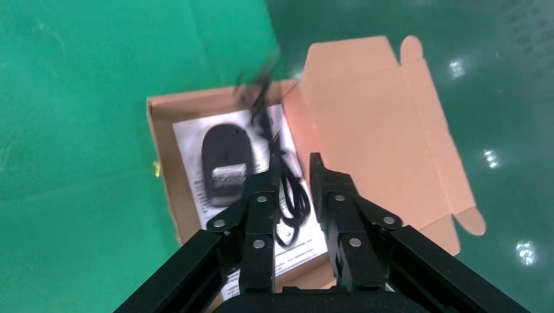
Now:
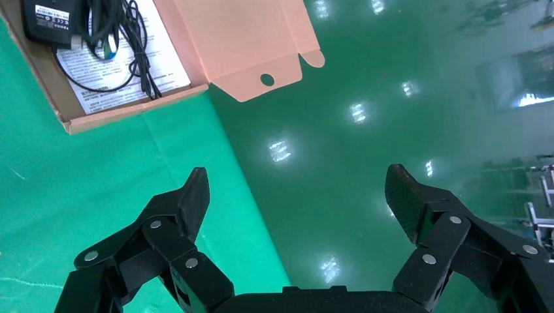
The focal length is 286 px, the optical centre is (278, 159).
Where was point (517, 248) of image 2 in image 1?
on the gripper
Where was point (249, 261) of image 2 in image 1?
out of view
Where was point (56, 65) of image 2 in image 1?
hidden
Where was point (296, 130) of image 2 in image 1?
hidden
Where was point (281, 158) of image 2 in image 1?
out of view
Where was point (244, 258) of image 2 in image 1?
out of view
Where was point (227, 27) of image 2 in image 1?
[381, 198]
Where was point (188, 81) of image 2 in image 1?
[328, 253]
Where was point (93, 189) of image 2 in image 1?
out of view
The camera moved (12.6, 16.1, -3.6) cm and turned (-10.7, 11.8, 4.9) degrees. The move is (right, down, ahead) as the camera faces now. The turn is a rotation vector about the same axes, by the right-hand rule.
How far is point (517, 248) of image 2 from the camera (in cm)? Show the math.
In image 1: it moves with the camera, so can't triangulate
Estimated depth: about 8.8 cm
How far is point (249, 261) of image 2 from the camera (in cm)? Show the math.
In image 1: out of view, so can't triangulate
Estimated depth: about 46.2 cm
